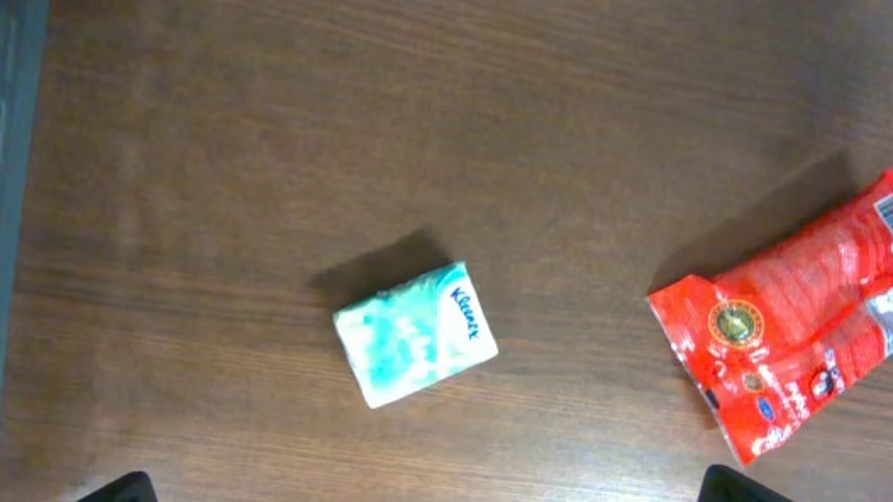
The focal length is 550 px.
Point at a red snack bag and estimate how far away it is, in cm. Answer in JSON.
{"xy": [782, 329], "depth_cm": 31.1}
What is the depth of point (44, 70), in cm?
28.2
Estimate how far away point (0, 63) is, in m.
0.24
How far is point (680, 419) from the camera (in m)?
0.34
